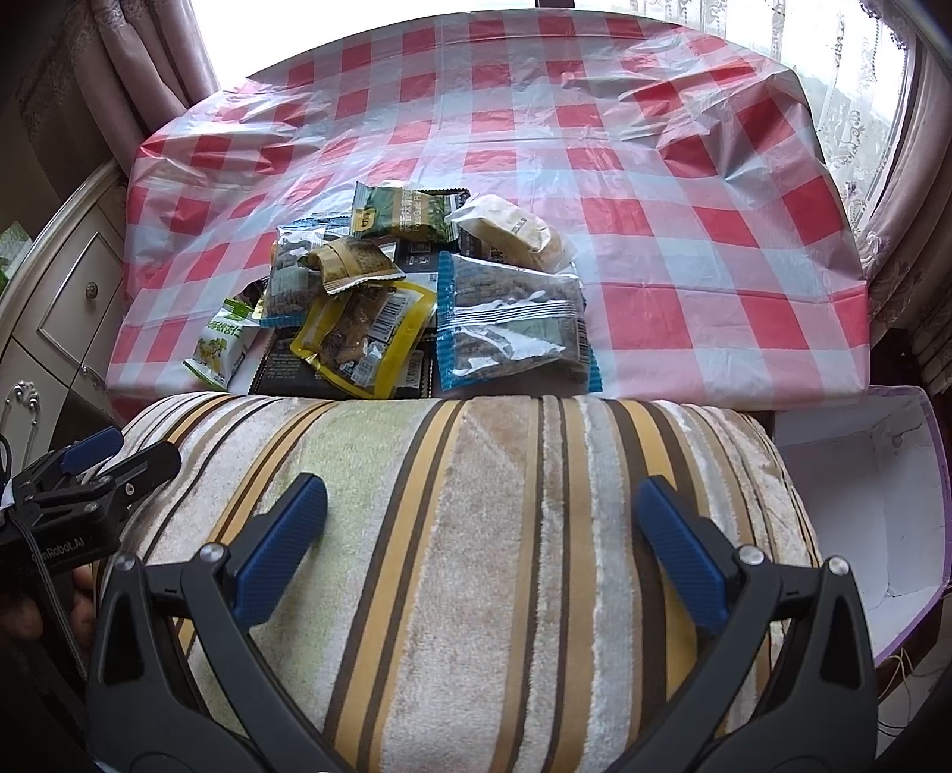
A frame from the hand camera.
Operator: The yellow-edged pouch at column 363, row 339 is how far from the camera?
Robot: About 20.3 cm.
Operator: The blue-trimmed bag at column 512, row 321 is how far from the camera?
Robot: About 19.2 cm.
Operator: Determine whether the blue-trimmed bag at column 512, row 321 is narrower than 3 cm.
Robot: No.
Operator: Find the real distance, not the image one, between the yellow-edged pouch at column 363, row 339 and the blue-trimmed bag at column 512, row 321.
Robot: About 8.5 cm.
